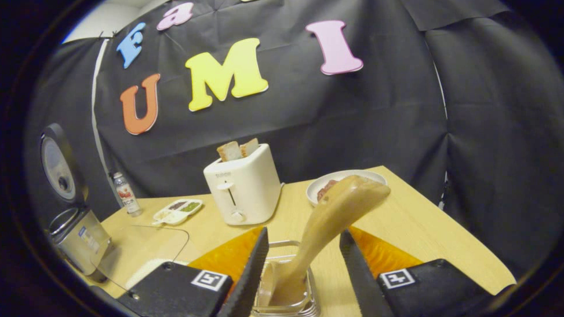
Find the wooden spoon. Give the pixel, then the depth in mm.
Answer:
(327,228), 109 mm

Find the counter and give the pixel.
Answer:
[432,233]

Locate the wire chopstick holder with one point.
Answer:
(290, 310)

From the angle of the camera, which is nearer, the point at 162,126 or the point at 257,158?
the point at 257,158

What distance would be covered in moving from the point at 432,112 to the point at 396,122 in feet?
0.645

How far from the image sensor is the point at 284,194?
549mm

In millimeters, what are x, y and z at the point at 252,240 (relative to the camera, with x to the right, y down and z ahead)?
(-23, 68, 124)

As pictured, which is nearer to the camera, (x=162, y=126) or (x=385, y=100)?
(x=385, y=100)

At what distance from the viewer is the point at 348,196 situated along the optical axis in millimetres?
97

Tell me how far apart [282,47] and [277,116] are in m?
0.331

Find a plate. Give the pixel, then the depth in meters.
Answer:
[314, 191], 0.486 meters

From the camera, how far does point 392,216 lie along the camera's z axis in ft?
0.999

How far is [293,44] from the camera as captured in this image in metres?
0.607

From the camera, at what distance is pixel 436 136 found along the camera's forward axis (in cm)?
58.5

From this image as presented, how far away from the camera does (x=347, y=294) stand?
0.168m

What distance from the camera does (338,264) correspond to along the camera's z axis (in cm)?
23.3

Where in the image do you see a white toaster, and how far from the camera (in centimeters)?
(240, 184), 37.3 centimeters

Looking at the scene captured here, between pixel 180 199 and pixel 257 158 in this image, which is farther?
pixel 180 199

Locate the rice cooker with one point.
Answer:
(75, 233)

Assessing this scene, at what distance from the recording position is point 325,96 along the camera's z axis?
62.1 cm

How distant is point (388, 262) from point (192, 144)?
2.609 ft

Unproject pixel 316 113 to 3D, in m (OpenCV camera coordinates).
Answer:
(0.121, -0.186, 0.641)

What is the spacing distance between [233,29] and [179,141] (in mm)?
626
